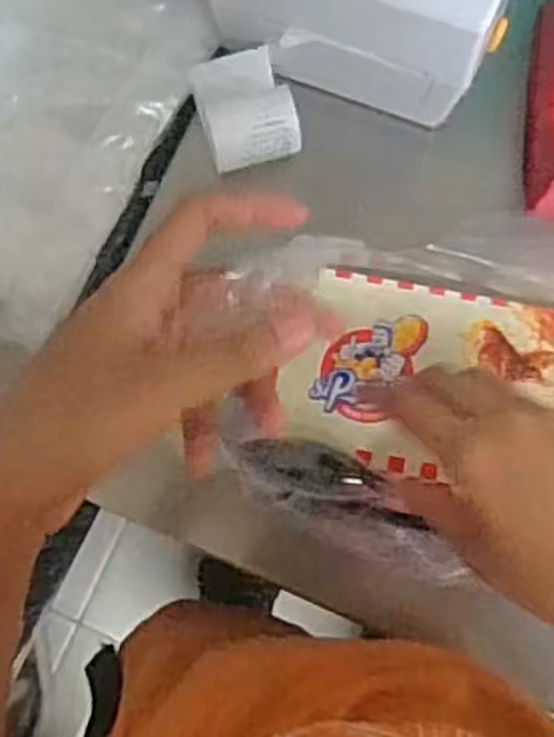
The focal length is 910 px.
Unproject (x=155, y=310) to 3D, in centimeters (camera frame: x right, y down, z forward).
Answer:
(-4.3, -2.1, 32.0)

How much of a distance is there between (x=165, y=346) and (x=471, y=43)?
11.12 inches

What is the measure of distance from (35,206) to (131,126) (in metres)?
0.084

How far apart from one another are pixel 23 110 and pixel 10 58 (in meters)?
0.040

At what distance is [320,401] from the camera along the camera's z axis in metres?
0.472

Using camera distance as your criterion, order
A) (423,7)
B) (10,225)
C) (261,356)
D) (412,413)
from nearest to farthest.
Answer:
(261,356), (412,413), (423,7), (10,225)

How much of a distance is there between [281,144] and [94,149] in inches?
4.97

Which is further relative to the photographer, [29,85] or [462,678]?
[29,85]

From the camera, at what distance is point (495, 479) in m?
0.362

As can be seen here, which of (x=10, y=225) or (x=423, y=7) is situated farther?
(x=10, y=225)

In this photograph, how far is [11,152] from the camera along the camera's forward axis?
590 mm

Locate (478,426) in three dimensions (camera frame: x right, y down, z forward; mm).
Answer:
(79, 22, 368)

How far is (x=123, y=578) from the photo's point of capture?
51.99 inches

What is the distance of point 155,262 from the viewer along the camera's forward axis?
0.323m

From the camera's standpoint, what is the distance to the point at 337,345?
47.9 cm

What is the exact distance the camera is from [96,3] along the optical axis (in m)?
0.603

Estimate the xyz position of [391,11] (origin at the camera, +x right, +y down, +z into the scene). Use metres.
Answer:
(0.064, -0.199, 0.492)

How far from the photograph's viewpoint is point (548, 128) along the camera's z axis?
1.927 feet

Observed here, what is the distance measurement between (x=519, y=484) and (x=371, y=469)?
0.380 ft

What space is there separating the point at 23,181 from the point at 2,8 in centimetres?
12.8

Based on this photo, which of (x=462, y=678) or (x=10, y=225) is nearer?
(x=462, y=678)

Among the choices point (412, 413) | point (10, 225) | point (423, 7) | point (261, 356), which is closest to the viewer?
point (261, 356)

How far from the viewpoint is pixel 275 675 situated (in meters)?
0.428
